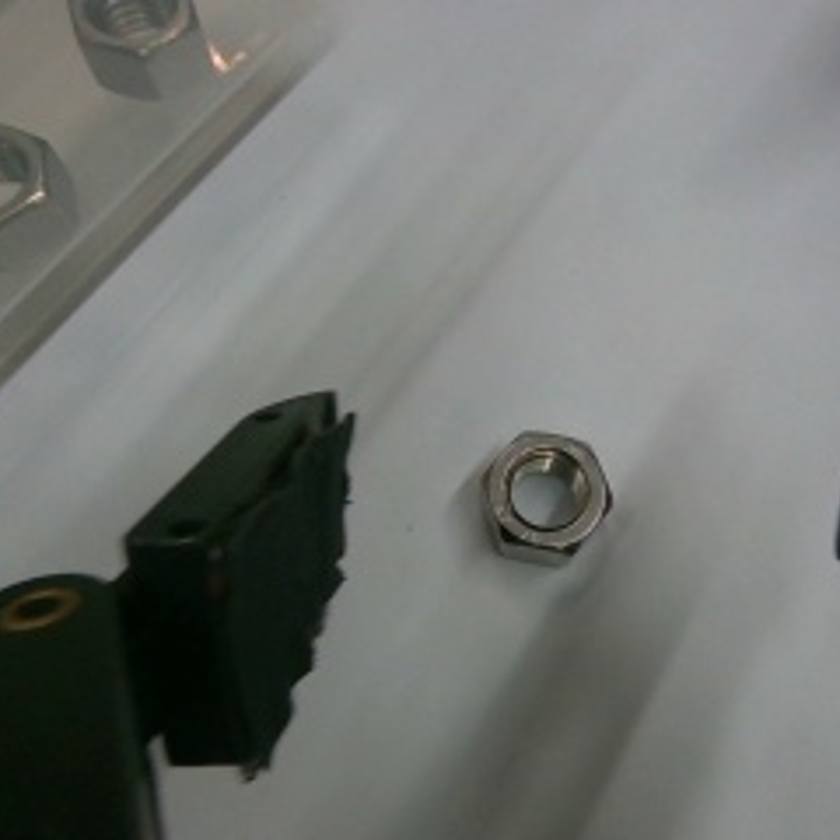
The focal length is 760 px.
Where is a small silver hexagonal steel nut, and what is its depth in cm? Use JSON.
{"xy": [141, 40], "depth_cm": 12.5}
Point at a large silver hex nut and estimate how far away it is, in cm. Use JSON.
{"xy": [547, 495], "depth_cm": 14.2}
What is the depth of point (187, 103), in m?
0.170
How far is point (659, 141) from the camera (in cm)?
17.7
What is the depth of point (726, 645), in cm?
13.7
